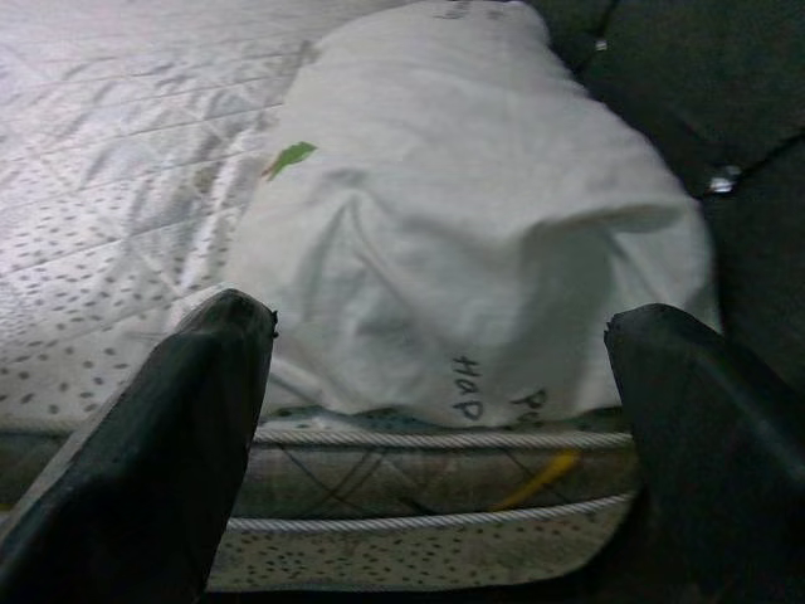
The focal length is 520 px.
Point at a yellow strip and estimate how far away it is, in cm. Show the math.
Position in the image: (566, 459)
Opposite edges: (503, 510), (577, 452)
Size in the image = sqrt((577 - 503)^2 + (510 - 452)^2) = 94 px
True size: about 7.2 cm
Distance from the camera = focal length * true size / size in the image = 520 * 7.2 / 94 = 39.8 cm
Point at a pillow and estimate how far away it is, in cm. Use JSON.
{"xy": [450, 225], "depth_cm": 30.6}
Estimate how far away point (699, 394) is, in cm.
7.3
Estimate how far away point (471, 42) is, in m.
0.466
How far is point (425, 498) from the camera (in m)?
0.366
